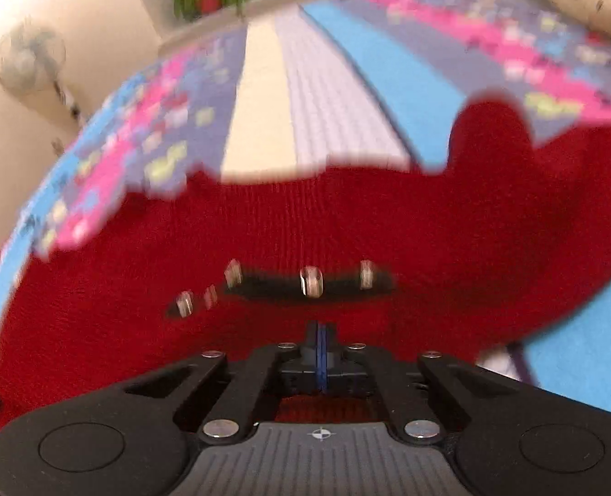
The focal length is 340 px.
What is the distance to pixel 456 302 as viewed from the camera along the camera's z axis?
6.75 inches

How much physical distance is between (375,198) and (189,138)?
35.7 cm

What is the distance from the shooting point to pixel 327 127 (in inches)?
14.93

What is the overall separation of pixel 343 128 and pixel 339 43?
37.7 cm

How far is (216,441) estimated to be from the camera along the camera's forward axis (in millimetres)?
54

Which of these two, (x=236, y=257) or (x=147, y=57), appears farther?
(x=147, y=57)

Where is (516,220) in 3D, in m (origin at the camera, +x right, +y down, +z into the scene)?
(0.121, -0.016, 0.170)

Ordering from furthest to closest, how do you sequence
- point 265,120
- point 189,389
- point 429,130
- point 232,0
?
point 232,0 > point 265,120 > point 429,130 > point 189,389

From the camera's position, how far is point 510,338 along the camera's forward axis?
15.4 cm

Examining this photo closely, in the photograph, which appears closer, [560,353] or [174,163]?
[560,353]

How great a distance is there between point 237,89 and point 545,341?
60.7 centimetres

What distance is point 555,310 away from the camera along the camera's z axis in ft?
0.502

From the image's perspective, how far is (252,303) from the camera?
0.701 ft

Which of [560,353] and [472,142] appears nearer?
[560,353]

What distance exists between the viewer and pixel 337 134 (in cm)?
36.0

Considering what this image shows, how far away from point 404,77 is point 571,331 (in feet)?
1.313

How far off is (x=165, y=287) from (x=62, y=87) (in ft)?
6.280

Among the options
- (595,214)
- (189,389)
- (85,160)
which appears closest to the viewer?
(189,389)

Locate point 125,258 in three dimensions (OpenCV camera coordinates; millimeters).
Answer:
(-176, 10, 302)

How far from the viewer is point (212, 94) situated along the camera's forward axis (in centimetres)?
60.5

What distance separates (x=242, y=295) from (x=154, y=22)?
1958 mm

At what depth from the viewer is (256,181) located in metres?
0.303

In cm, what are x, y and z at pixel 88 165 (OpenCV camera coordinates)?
(-46.6, -17.5, 61.1)
